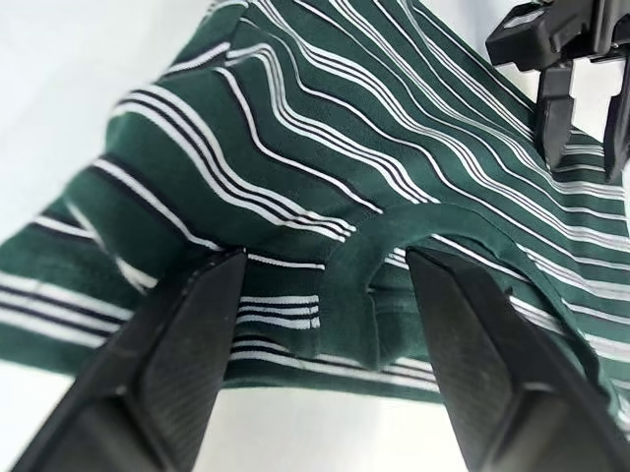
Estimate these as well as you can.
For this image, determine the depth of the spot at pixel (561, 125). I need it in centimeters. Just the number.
22.3
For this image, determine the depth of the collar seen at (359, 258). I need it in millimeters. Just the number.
120
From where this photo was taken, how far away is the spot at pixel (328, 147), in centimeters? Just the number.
12.3
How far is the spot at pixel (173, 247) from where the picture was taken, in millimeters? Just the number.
92
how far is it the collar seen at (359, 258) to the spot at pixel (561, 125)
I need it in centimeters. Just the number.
21.9
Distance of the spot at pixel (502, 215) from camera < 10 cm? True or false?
false
